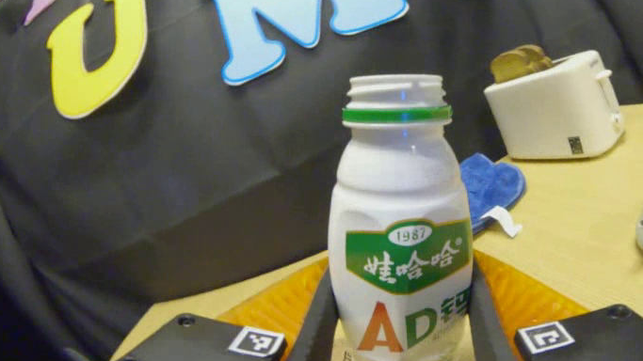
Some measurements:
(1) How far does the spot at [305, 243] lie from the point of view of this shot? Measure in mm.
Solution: 585 millimetres
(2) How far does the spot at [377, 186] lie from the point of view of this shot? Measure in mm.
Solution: 97 millimetres
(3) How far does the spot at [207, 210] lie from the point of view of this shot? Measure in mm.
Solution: 559 millimetres
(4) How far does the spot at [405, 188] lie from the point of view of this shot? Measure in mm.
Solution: 94 millimetres
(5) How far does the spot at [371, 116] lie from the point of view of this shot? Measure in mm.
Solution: 94 millimetres
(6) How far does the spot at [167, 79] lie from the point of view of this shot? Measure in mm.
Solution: 512 millimetres
